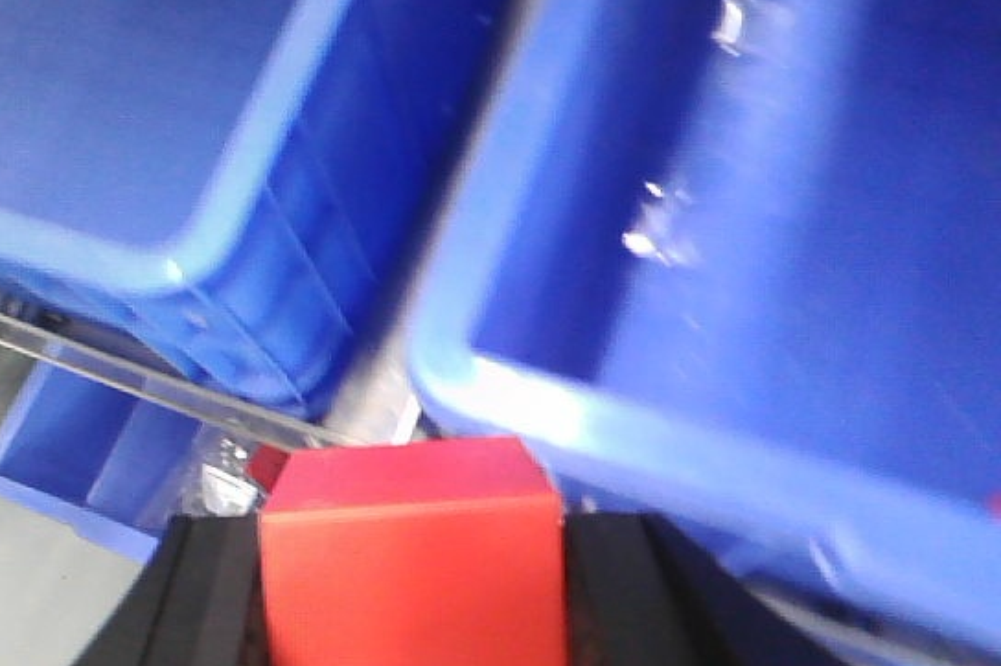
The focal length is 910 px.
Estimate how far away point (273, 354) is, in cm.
35.6
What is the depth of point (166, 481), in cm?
103.5
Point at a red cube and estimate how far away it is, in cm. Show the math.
Location: (414, 558)
Endpoints: (270, 625), (562, 605)
Apparent span = √((562 − 270)² + (625 − 605)²) = 293 px
Actual span ≈ 3.3 cm
Depth = focal length × actual span / apparent span = 910 × 3.3 / 293 = 10.2 cm
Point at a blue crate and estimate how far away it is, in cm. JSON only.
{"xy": [168, 129], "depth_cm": 48.3}
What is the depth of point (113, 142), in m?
0.485
